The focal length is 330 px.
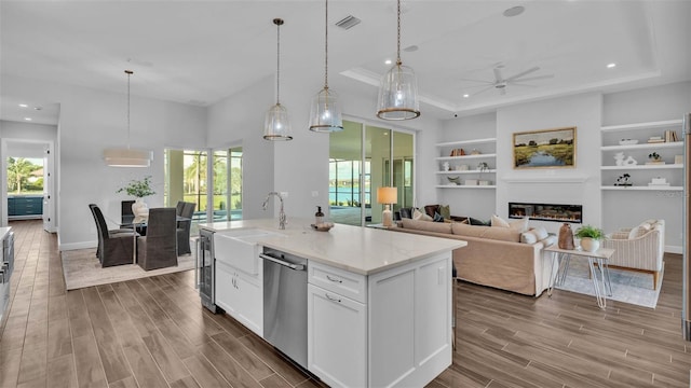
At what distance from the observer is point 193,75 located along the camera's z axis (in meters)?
5.71

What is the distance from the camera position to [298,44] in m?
4.40

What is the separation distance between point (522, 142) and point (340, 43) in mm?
5372

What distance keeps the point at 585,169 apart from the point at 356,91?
195 inches

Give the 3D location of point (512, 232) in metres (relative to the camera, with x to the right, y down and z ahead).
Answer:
(1.98, 0.45, 3.95)

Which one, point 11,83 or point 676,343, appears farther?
point 11,83

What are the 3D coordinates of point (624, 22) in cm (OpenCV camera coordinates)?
(341, -210, 406)

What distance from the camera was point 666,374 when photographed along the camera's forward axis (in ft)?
7.52

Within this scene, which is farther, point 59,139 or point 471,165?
point 471,165

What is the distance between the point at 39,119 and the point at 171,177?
11.5ft

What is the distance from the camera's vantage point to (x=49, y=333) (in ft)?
9.64

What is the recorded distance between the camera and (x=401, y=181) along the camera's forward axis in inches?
330

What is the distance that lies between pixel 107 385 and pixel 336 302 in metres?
1.67

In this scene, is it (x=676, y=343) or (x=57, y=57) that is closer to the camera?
(x=676, y=343)

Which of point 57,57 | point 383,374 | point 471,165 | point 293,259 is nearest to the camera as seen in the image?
point 383,374

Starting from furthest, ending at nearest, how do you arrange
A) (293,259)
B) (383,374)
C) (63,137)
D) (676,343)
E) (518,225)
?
(63,137), (518,225), (676,343), (293,259), (383,374)

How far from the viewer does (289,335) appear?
91.7 inches

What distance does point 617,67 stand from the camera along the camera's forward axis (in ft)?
18.5

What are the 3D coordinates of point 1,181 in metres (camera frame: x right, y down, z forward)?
(-8.66, -0.31, 8.38)

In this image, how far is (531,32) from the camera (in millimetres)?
4352

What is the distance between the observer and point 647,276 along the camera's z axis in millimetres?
4602

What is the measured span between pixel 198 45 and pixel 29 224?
33.4 feet

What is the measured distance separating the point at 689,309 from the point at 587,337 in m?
2.13
